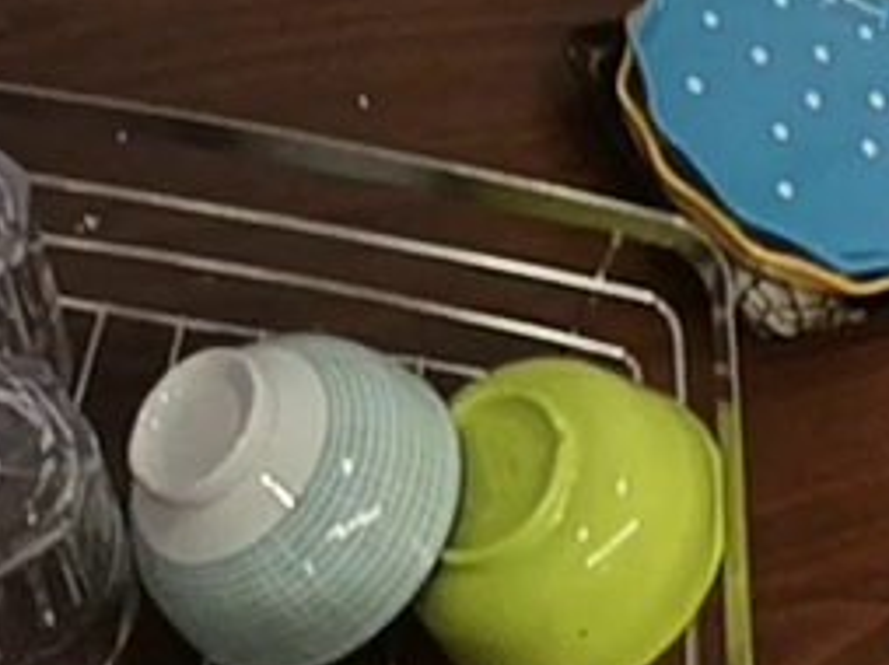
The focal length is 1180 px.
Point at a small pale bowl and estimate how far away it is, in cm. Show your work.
Pixel: (295, 463)
Edge pixels: (131, 507), (453, 507)
Size in pixels = 453 − 131 = 322 px
True size ≈ 9.4 cm
Depth = focal length × true size / size in pixels = 1180 × 9.4 / 322 = 34.4 cm
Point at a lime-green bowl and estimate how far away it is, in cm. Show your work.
Pixel: (582, 554)
Edge pixels: (458, 514), (720, 561)
Size in pixels = √((720 − 458)² + (561 − 514)²) = 266 px
True size ≈ 7.8 cm
Depth = focal length × true size / size in pixels = 1180 × 7.8 / 266 = 34.6 cm
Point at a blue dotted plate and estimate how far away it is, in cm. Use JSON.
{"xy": [817, 99], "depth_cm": 53.5}
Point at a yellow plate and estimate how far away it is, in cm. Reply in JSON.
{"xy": [792, 271], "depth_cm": 48.6}
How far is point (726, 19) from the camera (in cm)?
53.7
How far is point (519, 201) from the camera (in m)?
0.505
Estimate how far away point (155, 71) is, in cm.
48.9
